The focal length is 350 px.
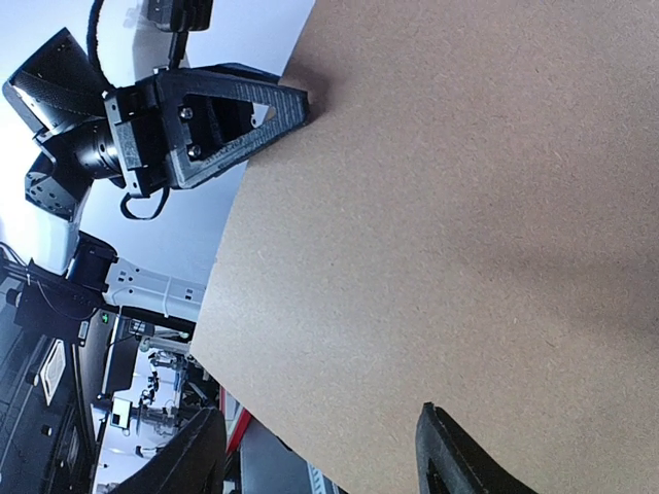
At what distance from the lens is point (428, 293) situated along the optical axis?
15.3 centimetres

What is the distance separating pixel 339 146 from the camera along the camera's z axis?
0.164 metres

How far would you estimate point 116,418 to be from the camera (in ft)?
8.932

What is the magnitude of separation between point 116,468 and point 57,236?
10.753 ft

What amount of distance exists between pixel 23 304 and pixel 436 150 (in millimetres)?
1010

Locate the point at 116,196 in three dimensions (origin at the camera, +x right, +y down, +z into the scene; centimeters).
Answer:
(-41.8, -10.5, 63.8)

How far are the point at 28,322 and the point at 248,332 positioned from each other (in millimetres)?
899

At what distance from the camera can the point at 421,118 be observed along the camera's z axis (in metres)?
0.140

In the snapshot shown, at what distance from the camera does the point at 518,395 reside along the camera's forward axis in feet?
0.428

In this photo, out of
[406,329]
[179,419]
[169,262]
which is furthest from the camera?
[179,419]

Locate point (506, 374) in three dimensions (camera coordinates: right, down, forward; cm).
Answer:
(8.2, 5.6, 13.4)

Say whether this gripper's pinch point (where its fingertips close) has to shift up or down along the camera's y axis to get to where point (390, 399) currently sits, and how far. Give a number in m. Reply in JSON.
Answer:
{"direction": "down", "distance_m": 0.026}

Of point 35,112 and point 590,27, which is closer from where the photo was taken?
point 590,27

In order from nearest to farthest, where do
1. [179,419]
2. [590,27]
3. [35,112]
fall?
1. [590,27]
2. [35,112]
3. [179,419]

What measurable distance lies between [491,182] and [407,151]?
39 mm

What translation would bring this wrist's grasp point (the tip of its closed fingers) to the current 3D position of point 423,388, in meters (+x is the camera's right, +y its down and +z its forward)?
(0.049, 0.016, 0.062)

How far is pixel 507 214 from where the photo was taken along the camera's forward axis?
0.127m

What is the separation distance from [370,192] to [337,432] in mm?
138

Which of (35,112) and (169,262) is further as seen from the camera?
(169,262)

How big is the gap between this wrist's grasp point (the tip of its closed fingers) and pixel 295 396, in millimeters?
120

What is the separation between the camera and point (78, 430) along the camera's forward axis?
336.3 centimetres

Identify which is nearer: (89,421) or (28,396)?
(28,396)

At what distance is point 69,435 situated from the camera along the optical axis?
3286mm

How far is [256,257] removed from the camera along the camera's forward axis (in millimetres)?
207

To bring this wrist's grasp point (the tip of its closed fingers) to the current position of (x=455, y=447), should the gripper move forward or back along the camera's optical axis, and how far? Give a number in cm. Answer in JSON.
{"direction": "back", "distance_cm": 2.4}

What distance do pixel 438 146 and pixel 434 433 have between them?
0.110 meters

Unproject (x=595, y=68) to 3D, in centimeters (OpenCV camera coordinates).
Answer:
(10.8, -7.0, 9.6)
